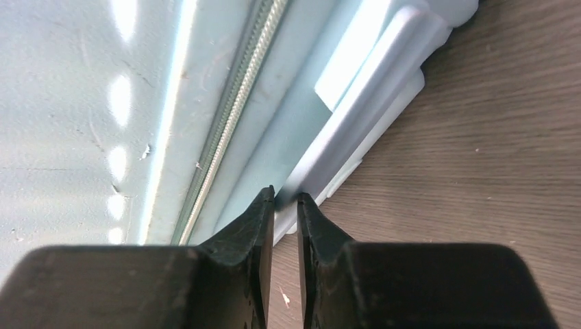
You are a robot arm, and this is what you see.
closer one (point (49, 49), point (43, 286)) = point (43, 286)
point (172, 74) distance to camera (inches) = 3.5
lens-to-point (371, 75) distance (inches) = 3.9
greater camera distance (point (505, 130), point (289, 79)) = point (505, 130)
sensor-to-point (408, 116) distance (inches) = 7.4
